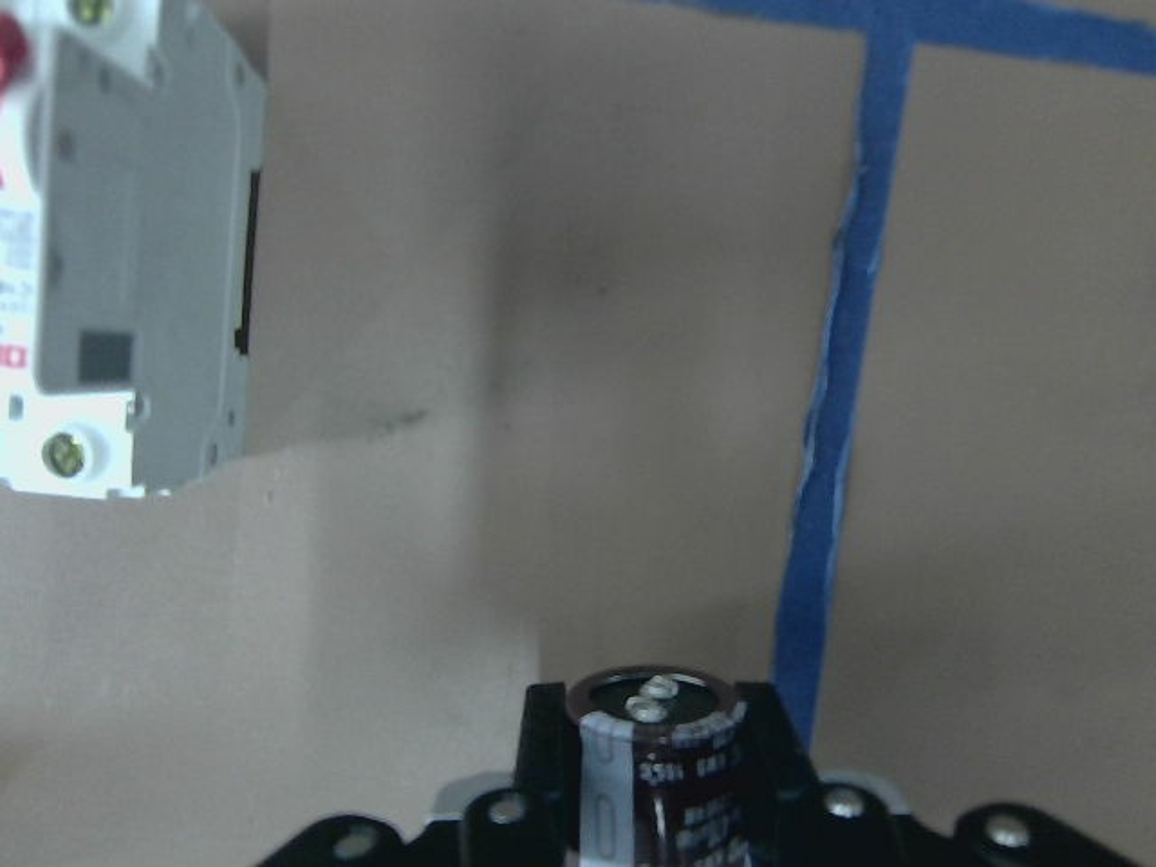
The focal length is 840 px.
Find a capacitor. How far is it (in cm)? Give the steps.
Pixel: (656, 723)
Opposite edges: (581, 768), (740, 765)
Span in pixels = √((740 − 581)² + (768 − 765)²) = 159 px
Real span ≈ 2.6 cm
Depth = focal length × real span ÷ span in pixels = 840 × 2.6 ÷ 159 = 13.7 cm
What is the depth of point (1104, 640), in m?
0.173
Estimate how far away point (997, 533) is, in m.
0.171
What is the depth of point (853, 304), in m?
0.166
